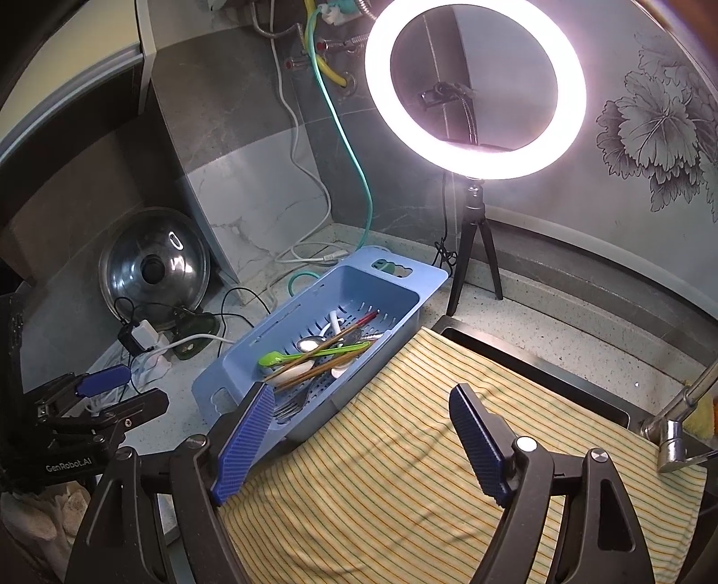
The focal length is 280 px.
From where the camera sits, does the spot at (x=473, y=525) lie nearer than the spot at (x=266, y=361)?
yes
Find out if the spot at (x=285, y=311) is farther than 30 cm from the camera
yes
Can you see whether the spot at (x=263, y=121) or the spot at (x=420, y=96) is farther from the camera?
the spot at (x=263, y=121)
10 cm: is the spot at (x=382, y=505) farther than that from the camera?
yes
